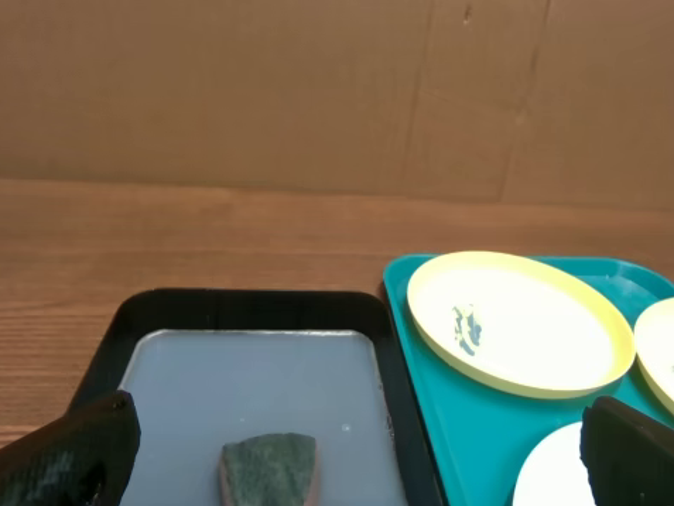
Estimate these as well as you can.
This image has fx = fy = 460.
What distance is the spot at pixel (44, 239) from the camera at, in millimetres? 463 mm.
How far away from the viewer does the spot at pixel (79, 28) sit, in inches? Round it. 20 in.
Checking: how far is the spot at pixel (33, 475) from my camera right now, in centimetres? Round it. 7 cm.
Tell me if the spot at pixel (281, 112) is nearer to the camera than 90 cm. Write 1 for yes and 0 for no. 1
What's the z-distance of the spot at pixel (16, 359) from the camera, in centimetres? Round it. 33 cm.
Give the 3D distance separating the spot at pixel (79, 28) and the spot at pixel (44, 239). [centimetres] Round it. 23 cm.
